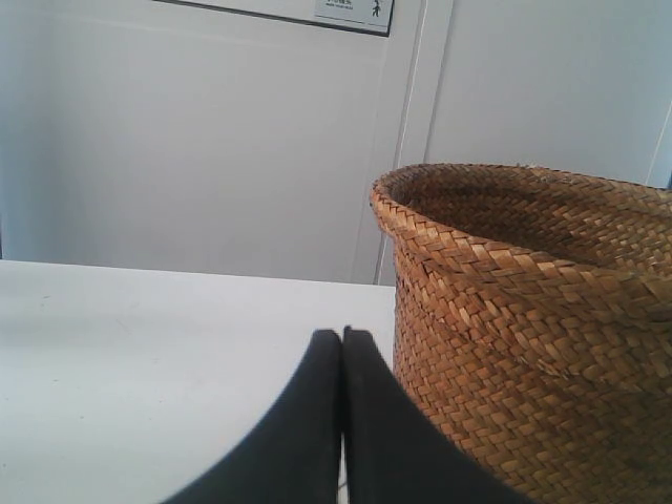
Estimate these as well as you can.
sideways offset of the basket located at (525, 316) from fingertips = right: 8.6 centimetres
camera depth of the basket located at (525, 316) = 24.0 centimetres
